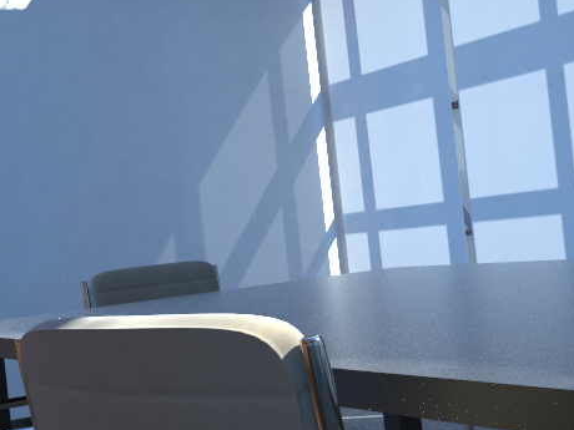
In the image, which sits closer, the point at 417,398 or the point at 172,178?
the point at 417,398

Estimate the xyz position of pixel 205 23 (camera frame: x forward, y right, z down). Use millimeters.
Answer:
(7078, -523, -1228)

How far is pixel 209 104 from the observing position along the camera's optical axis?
7.05m

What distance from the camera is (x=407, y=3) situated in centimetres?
665

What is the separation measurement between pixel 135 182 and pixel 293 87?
1.33 metres

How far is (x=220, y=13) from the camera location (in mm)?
7139

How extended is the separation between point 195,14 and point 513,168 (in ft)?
7.65

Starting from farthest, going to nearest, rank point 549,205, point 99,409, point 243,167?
point 243,167
point 549,205
point 99,409

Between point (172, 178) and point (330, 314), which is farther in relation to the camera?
point (172, 178)

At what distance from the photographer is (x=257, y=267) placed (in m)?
7.16

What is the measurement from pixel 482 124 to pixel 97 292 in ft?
9.67

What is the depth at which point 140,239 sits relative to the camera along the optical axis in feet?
22.1

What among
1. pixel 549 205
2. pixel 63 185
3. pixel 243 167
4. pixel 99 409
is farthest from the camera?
pixel 243 167

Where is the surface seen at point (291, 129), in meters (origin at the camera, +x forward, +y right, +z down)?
(7.36, 0.03, -0.57)

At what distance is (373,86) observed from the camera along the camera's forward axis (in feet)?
23.0

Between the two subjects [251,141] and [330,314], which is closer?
[330,314]

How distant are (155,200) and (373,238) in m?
1.43

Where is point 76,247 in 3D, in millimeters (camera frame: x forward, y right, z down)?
(6525, -1243, 192)

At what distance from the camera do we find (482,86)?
615cm

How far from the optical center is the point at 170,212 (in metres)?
6.86

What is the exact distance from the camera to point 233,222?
709cm

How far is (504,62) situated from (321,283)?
9.04ft

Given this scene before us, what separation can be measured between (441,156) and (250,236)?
1397 mm
